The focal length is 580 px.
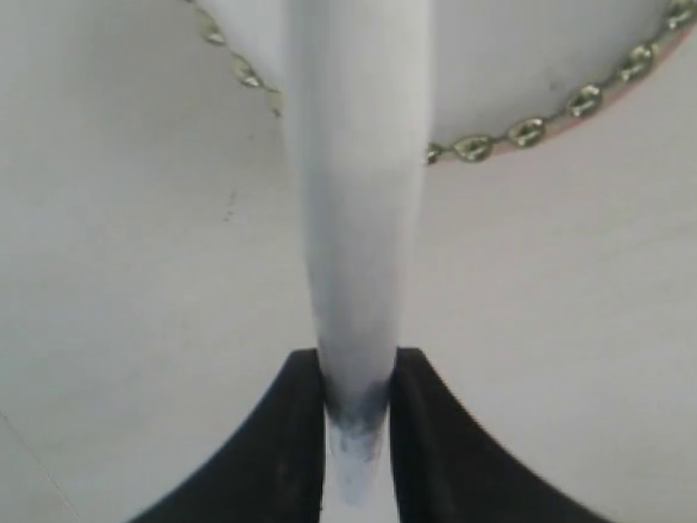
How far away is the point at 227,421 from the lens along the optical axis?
1.166ft

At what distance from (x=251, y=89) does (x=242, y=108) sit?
1.0 cm

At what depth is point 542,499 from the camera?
0.069 m

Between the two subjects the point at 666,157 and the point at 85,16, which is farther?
the point at 85,16

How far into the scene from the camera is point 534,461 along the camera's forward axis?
29.7cm

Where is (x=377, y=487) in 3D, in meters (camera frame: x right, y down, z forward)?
(0.016, 0.127, 0.336)

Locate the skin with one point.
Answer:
[542,37]

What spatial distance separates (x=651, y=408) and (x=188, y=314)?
234 millimetres

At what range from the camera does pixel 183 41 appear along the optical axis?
0.831 feet

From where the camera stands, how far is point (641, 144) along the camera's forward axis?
0.708 feet

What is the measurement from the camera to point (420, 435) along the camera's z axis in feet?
0.277

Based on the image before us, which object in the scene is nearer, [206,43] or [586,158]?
[586,158]

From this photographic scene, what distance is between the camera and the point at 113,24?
0.260 meters

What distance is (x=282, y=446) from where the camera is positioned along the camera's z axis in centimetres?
8.2

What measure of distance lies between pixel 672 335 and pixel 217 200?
212 millimetres

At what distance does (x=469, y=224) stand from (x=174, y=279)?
164 millimetres

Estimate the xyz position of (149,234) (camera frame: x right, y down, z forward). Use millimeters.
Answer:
(-105, -14, 310)

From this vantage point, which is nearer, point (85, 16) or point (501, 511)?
point (501, 511)
